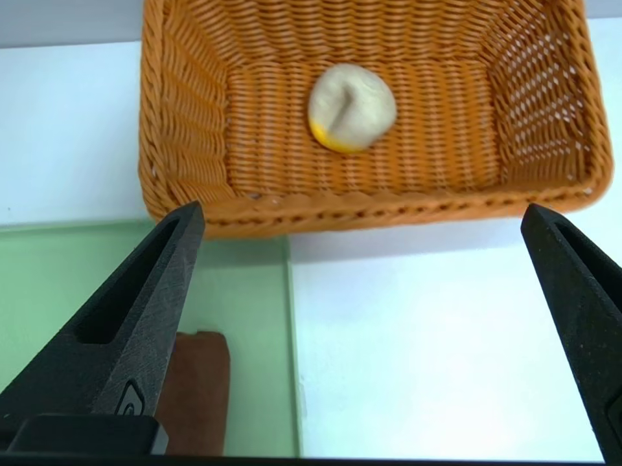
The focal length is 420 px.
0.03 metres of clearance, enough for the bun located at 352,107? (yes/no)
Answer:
No.
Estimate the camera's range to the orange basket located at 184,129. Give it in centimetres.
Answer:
Roughly 29 centimetres.
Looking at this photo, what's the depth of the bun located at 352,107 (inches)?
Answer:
Roughly 12 inches.
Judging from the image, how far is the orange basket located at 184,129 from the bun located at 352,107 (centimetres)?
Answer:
Roughly 12 centimetres.
